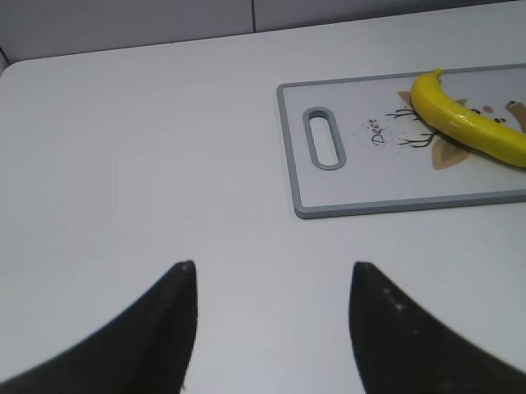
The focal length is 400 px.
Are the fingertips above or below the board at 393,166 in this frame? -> Below
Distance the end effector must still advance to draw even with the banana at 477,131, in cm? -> ~33.3 cm
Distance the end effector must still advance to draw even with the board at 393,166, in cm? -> ~33.1 cm
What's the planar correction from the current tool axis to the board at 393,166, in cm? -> Right by 13.8 cm; down by 6.6 cm
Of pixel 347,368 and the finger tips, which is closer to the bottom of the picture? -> Pixel 347,368
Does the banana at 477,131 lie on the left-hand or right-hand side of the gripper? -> Right
